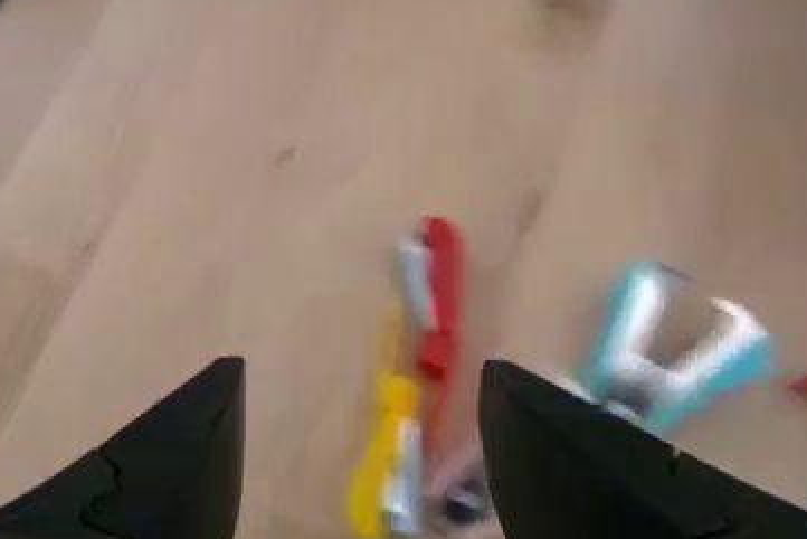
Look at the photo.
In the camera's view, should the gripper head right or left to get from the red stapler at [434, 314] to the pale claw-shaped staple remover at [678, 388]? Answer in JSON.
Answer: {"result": "right"}
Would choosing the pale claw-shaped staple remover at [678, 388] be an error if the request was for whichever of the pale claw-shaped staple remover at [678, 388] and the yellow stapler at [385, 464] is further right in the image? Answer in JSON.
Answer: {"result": "no"}
